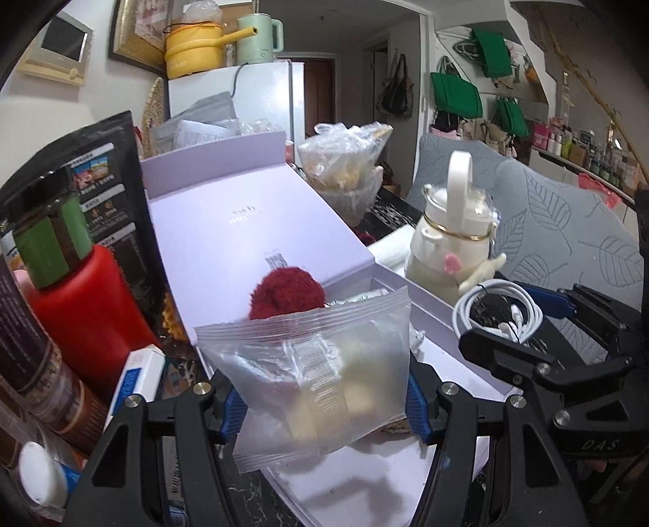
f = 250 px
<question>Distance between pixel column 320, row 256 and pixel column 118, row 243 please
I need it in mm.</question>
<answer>Close to 240 millimetres.</answer>
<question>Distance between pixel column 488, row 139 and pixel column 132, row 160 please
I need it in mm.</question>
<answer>Close to 2583 millimetres.</answer>
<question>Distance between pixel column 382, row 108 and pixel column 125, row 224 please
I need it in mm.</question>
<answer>Close to 2315 millimetres.</answer>
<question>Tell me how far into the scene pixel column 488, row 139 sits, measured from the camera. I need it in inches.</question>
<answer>Pixel column 488, row 139 sits about 66.8 inches away.</answer>
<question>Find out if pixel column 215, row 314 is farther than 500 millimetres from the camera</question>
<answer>no</answer>
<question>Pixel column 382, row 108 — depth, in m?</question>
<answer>1.851 metres.</answer>
